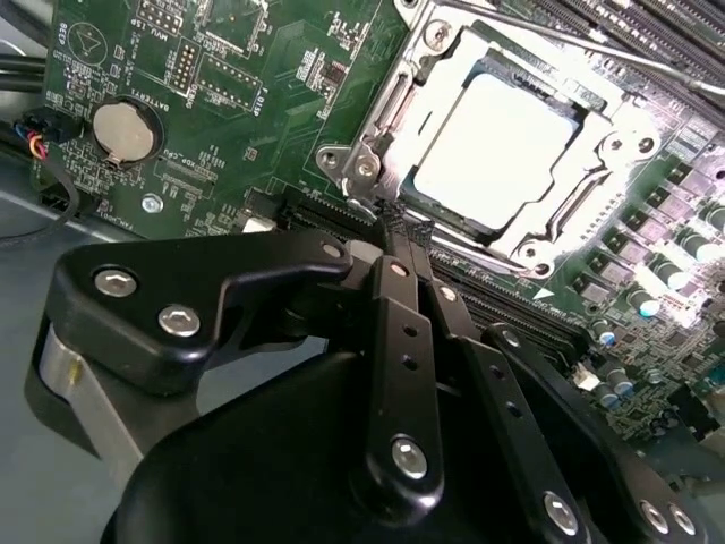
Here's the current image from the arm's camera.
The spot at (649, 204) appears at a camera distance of 6.4 inches.
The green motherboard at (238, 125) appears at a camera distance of 6.1 inches.
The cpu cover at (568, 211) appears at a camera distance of 6.4 inches.
